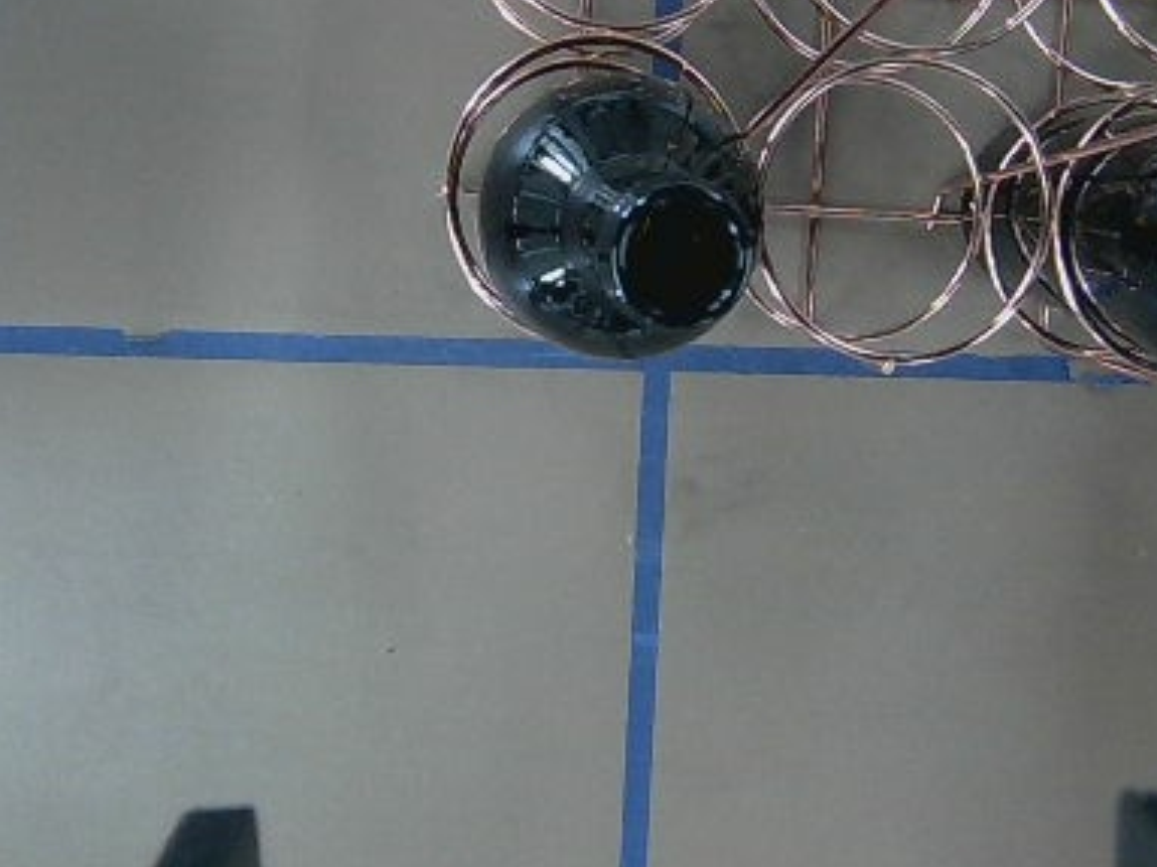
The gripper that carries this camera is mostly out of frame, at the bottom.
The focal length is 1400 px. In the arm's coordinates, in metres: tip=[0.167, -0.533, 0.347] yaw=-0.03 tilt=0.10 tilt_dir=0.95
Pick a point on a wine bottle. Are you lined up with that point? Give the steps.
Wine bottle: at (563, 240)
Spot straight below the gripper: (557, 471)
Error right in the picture ≈ -0.005 m
Error up in the picture ≈ 0.075 m
Picture right, in the arm's axes = (cos(yaw), sin(yaw)) = (cos(-0.03), sin(-0.03)) = (1.000, -0.030)
Picture up, in the arm's axes = (-sin(yaw), cos(yaw)) = (0.030, 1.000)
Move = error right × picture right + error up × picture up = -0.005 × (1.000, -0.030) + 0.075 × (0.030, 1.000) = (-0.003, 0.075) m
Target = tip + move = (0.167, -0.533) + (-0.003, 0.075) = (0.164, -0.458) m
Length of the move = √((-0.003)² + 0.075²) = 0.075 m
Lined up (within 0.02 m)? 0.075 ≥ 0.02, so no
